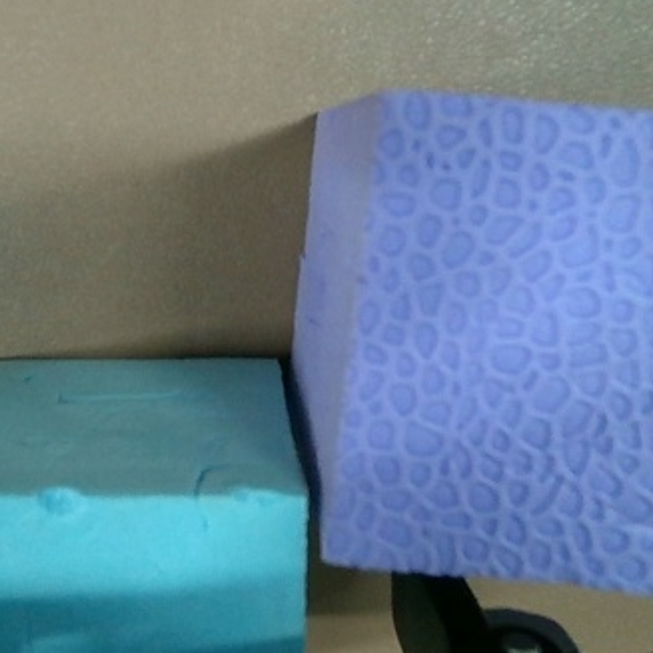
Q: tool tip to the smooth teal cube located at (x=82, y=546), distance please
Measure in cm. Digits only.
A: 7.1
